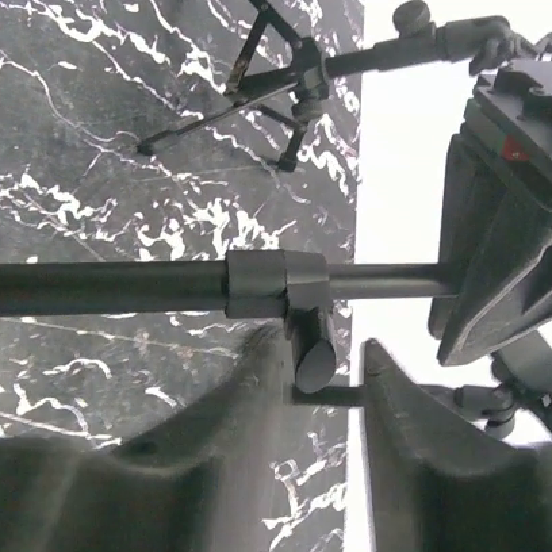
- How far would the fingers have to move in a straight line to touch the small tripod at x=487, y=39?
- 9.4 inches
